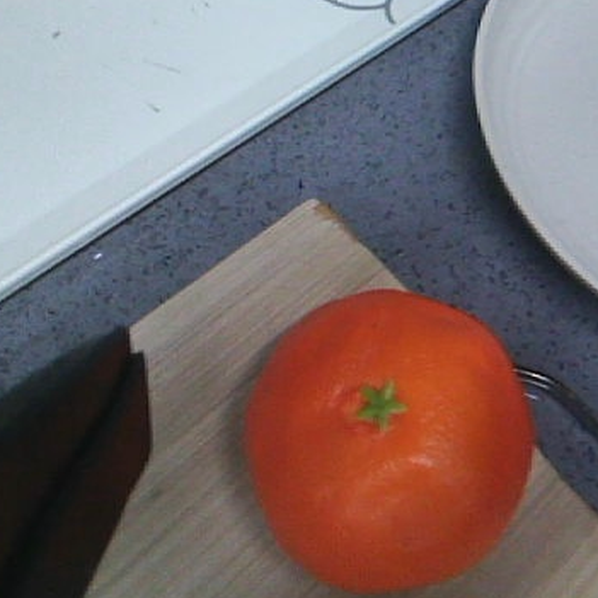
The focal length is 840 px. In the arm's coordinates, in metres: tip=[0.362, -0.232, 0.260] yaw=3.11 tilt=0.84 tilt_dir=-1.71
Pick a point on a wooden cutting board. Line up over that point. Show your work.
Wooden cutting board: pixel (195, 563)
Spot straight below the gripper: (356, 499)
Gap right in the picture: about -0.036 m
Gap up in the picture: about -0.010 m
Picture right, in the arm's axes = (cos(yaw), sin(yaw)) = (cos(3.11), sin(3.11)) = (-1.000, 0.032)
Picture up, in the arm's axes = (-sin(yaw), cos(yaw)) = (-0.032, -1.000)
Move = gap right * picture right + gap up * picture up = -0.036 * (-1.000, 0.032) + (-0.010) * (-0.032, -1.000) = (0.036, 0.009) m
New position = tip + move = (0.362, -0.232) + (0.036, 0.009) = (0.398, -0.223) m
Length of the move = sqrt(0.036^2 + 0.009^2) = 0.037 m
Lined up to begin with (within 0.02 m)? 0.037 >= 0.02, so no
